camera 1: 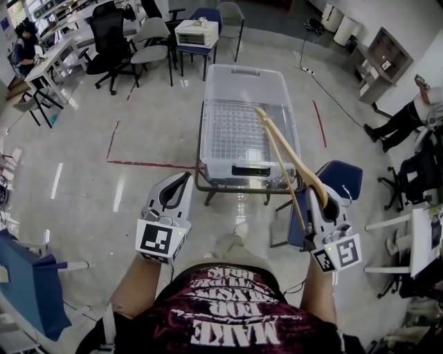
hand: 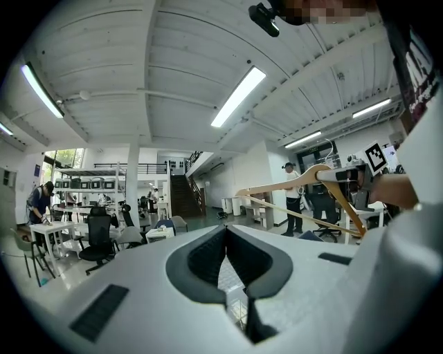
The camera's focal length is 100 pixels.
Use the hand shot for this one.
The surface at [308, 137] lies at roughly 2.3 meters from the camera.
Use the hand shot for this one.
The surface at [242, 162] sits 4.1 meters from the camera.
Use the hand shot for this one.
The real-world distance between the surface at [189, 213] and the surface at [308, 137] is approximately 5.2 meters.
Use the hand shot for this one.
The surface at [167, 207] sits 3.9 meters from the camera.
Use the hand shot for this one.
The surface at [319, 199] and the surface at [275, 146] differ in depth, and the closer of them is the surface at [319, 199].
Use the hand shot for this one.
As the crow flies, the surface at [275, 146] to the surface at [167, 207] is 4.8 meters.
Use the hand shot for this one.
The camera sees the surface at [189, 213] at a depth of 4.5 meters.
